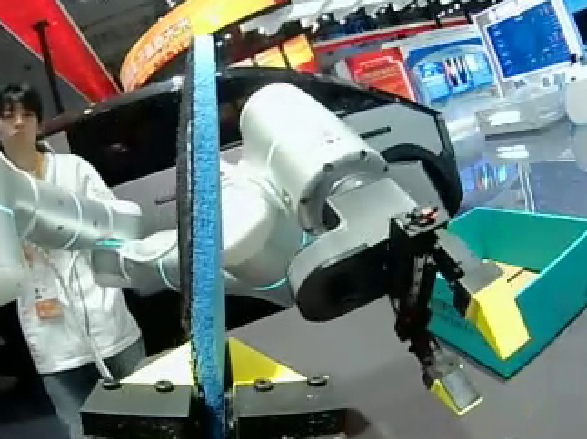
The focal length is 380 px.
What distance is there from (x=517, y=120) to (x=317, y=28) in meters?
3.956

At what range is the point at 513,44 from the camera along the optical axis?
5928 mm

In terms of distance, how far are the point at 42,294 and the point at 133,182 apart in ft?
5.322

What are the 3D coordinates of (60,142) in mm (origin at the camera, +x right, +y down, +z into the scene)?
(-1677, -568, 2406)

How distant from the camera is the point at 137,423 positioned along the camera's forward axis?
0.237ft

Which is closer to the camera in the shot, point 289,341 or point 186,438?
point 186,438

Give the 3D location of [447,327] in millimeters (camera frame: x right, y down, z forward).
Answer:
(284, 191, 638)

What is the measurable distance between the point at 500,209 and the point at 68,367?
1296mm

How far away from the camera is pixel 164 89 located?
254.6 centimetres

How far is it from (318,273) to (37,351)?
1.171 metres

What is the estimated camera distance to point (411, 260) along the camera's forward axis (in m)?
0.243

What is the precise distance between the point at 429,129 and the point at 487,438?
298.6 cm

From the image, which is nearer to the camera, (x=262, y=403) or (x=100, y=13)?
(x=262, y=403)

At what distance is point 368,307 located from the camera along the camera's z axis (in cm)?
91.6

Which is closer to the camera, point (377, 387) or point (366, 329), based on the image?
point (377, 387)

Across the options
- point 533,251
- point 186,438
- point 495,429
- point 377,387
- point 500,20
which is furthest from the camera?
point 500,20

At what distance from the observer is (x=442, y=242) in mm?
221

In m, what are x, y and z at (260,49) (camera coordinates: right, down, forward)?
(-0.483, -2.956, 6.268)

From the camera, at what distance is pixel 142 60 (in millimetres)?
6062

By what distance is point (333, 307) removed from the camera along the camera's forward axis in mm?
278

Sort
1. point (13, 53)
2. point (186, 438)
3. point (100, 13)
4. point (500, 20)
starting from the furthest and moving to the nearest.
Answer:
point (500, 20) > point (100, 13) > point (13, 53) > point (186, 438)

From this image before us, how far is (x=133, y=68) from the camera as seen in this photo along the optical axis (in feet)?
20.041

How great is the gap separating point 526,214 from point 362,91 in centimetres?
233.5
